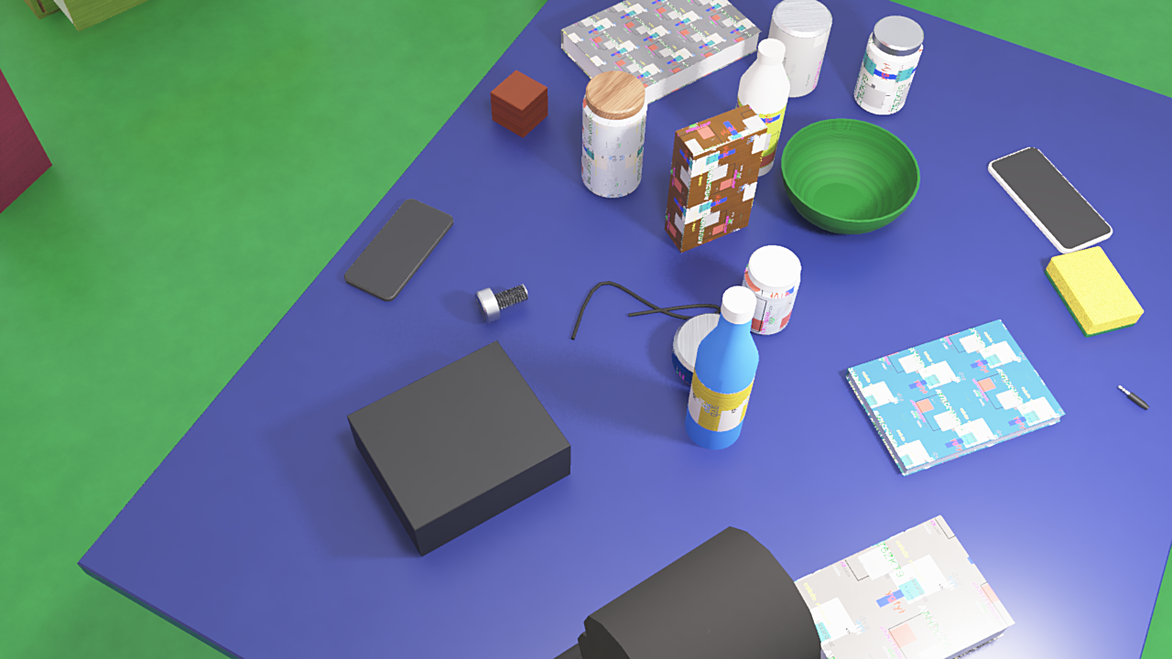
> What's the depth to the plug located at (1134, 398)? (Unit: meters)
1.27
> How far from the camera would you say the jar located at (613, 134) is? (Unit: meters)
1.32
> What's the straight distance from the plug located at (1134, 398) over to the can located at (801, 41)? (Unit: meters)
0.57
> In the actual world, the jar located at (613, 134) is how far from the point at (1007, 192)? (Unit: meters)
0.50
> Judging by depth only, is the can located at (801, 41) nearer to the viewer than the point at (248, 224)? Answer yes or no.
yes
